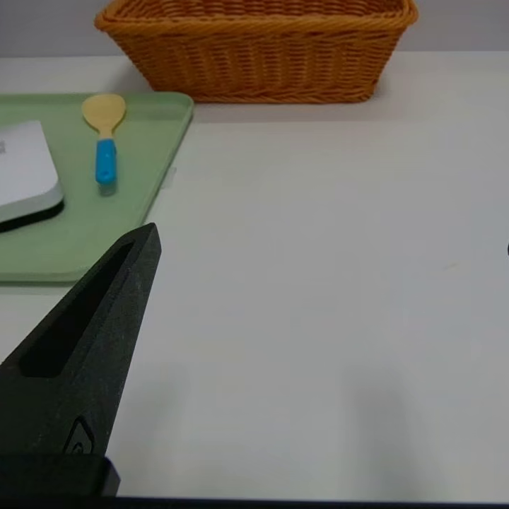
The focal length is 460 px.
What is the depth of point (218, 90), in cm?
45.8
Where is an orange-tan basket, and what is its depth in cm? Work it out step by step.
Location: (261, 50)
Endpoints: (124, 51), (392, 51)
Span in pixels = 392 − 124 = 268 px
Real span ≈ 24.6 cm
Distance from the camera = focal length × real span / span in pixels = 460 × 24.6 / 268 = 42.2 cm
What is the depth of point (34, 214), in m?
0.324
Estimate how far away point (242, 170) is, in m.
0.368
